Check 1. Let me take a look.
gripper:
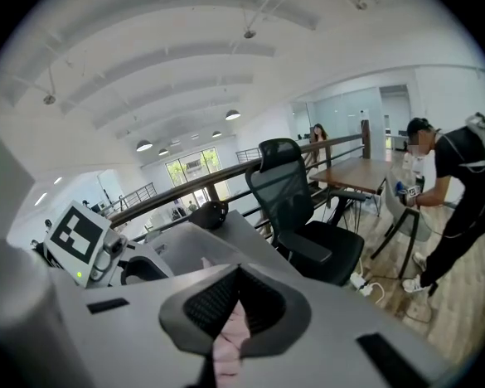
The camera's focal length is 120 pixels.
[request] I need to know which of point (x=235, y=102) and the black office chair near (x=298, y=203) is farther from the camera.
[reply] Point (x=235, y=102)
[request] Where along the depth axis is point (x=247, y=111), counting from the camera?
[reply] 4.89 m
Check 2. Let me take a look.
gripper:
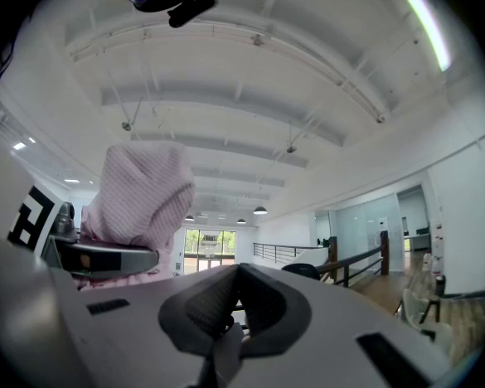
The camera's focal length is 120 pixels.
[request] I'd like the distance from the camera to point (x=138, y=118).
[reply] 2.17 m
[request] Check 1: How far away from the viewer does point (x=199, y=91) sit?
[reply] 3.40 m
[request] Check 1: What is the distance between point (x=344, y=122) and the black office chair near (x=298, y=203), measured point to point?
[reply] 4.46 m
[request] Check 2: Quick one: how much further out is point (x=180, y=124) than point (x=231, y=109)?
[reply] 0.55 m
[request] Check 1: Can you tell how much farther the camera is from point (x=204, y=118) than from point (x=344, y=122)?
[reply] 2.03 m
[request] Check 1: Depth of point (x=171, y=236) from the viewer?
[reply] 0.32 m
